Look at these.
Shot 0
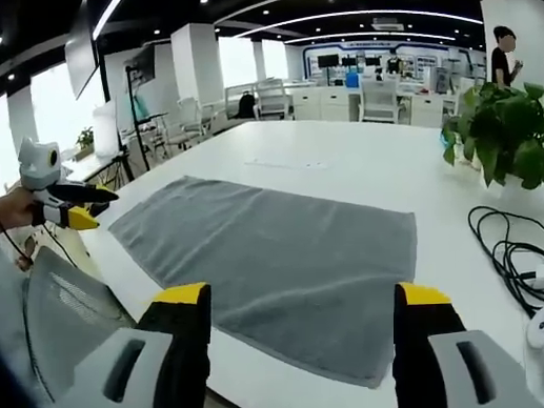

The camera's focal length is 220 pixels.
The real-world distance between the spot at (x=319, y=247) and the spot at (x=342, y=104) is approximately 2660 mm.
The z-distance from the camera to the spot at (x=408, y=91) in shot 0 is 2146 mm.
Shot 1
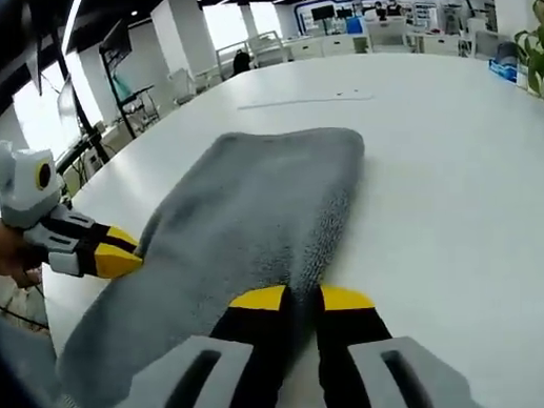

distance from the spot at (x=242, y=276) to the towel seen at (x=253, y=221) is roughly 44 mm
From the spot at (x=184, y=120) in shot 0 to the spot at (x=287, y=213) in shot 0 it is 3554 mm.
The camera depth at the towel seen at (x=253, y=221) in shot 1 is 162 mm.
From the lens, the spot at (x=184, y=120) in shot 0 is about 3353 mm away.
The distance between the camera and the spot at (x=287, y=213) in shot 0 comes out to 465 mm.
